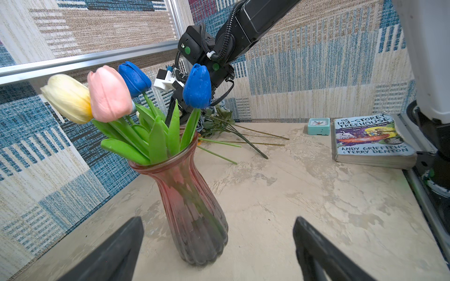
fingertip plane to the pink vase at pixel (194,213) ... 10.4 cm.
the pink vase at pixel (194,213) L/R ... Left.
